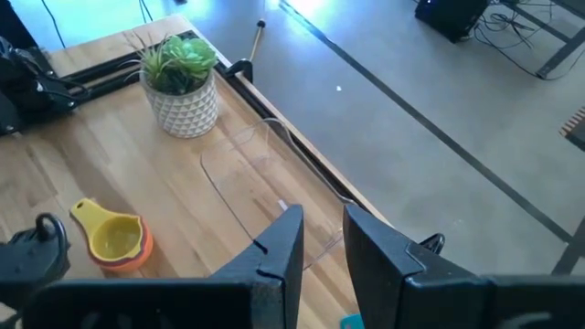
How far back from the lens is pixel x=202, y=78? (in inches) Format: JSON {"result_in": 21.1}
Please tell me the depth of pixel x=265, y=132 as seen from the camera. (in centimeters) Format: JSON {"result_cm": 66.7}
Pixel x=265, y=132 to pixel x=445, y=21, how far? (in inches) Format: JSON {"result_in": 99.6}
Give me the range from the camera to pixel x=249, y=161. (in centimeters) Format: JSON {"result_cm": 62.1}
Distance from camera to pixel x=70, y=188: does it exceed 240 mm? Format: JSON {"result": true}
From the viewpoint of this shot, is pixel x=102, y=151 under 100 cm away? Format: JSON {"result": true}
